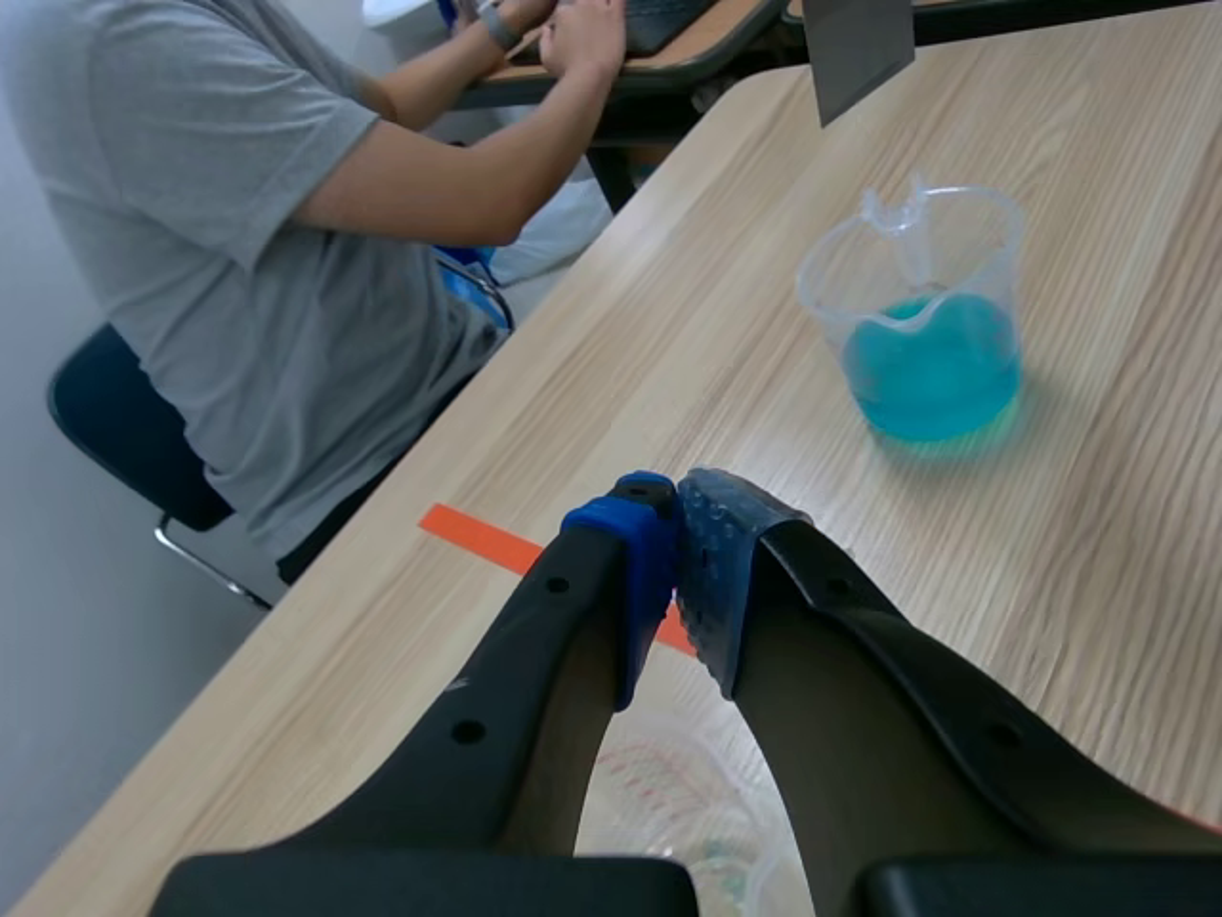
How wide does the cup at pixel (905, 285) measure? ~8.3 cm.
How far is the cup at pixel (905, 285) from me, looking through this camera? ~37.7 cm.
